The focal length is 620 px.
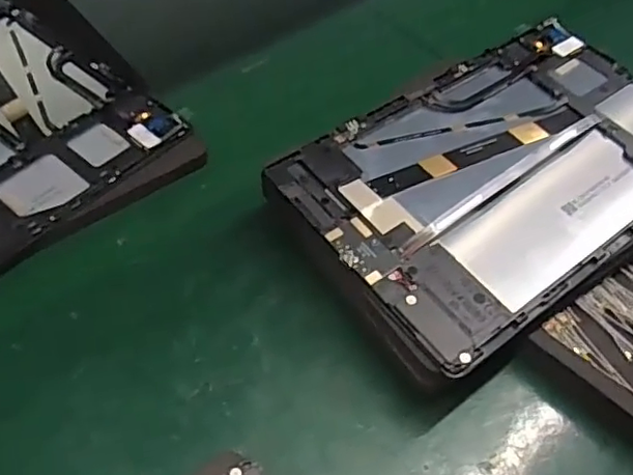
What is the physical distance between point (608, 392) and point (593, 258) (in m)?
0.07

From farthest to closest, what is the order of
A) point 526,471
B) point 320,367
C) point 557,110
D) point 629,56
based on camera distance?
point 629,56 → point 557,110 → point 320,367 → point 526,471

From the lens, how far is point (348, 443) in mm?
298

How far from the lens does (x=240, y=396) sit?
31.2 centimetres

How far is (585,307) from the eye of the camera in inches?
12.84

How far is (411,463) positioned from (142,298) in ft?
0.55

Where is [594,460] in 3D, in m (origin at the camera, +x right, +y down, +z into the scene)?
(0.133, 0.107, 0.292)

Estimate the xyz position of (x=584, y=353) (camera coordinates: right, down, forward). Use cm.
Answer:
(13.6, 5.9, 30.9)

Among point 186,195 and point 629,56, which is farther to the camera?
point 629,56

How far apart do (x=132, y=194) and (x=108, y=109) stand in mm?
70

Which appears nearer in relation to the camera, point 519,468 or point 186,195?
point 519,468

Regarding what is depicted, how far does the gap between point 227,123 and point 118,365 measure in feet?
0.58

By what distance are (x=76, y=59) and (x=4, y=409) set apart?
0.820 ft

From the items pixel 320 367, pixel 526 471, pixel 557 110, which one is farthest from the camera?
pixel 557 110

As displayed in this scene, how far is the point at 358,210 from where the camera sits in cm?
32.1

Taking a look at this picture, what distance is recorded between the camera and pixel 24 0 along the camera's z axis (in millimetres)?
493

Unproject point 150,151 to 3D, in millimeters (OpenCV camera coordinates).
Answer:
(-104, -54, 400)

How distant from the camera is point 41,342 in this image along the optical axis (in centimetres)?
33.3

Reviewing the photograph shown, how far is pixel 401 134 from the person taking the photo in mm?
356

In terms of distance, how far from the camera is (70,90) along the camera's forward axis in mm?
432

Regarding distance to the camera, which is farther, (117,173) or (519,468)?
(117,173)

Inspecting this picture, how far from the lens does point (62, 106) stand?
422 mm

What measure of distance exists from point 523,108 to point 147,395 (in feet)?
0.87
